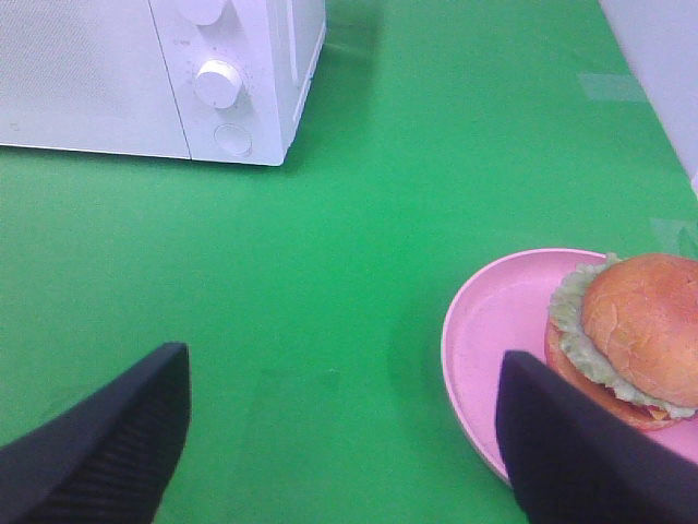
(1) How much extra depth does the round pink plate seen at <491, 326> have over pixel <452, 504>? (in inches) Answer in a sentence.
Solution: It's 3.1 inches farther away.
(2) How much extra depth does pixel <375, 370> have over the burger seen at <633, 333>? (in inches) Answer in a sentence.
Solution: It's 2.8 inches farther away.
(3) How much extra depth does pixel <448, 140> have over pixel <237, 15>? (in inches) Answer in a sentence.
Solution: It's 6.5 inches farther away.
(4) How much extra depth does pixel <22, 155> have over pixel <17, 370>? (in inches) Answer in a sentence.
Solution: It's 6.3 inches farther away.
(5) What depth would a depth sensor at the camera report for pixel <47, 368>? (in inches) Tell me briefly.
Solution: 15.9 inches, roughly.
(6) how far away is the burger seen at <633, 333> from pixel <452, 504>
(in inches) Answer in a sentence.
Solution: My estimate is 6.0 inches.
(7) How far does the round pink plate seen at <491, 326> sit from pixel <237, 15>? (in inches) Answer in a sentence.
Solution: That's roughly 12.1 inches.
